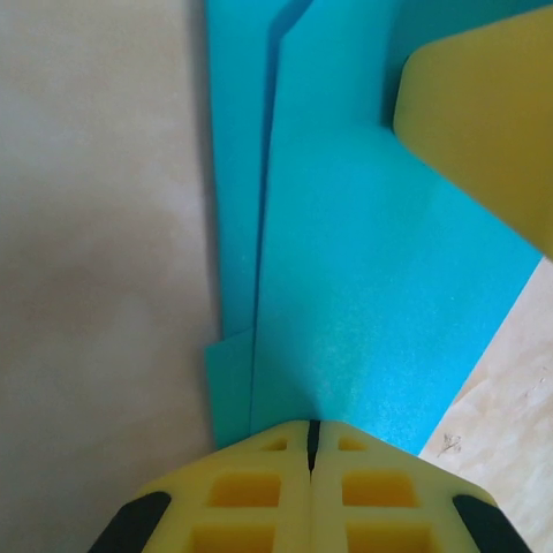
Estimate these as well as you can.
What's the along-axis gap between the gripper tips and the paper near x=361, y=300? Answer in a sentence.

Counting only the direction the gripper points, the paper near x=361, y=300 is ahead of the jaw tips by 0.4 inches.

sideways + vertical offset from gripper axis to the paper near x=361, y=300
Answer in a sentence.

In the wrist camera view, aligning the jaws with the paper near x=361, y=300 takes a move of 0.4 inches right and 1.1 inches up.

